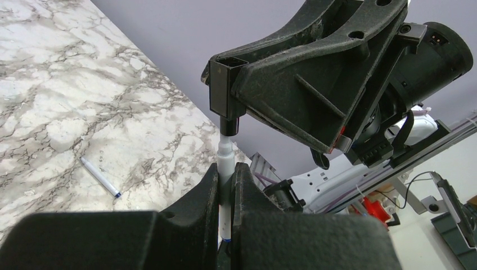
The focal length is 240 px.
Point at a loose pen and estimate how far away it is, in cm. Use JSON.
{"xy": [100, 177], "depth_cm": 37.2}
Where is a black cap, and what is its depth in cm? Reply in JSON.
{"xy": [229, 125], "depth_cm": 10.8}
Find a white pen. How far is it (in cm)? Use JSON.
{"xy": [225, 154], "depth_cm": 11.6}
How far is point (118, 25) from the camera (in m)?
0.746
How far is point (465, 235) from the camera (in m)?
0.527
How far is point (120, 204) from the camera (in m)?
0.376
